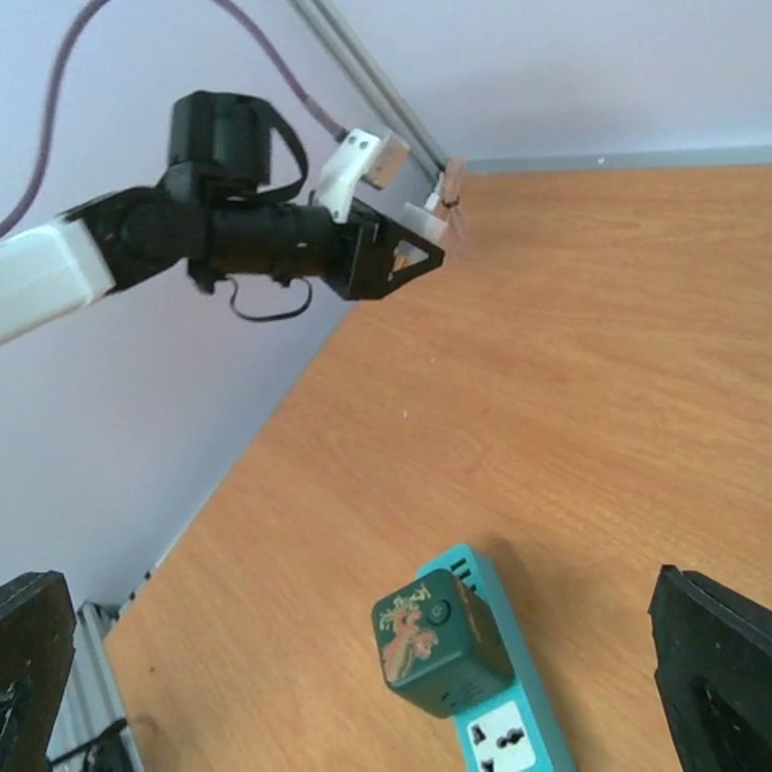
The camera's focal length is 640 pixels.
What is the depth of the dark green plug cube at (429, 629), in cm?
34.8
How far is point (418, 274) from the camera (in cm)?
54.2
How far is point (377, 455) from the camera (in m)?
0.593
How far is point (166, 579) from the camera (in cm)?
70.1
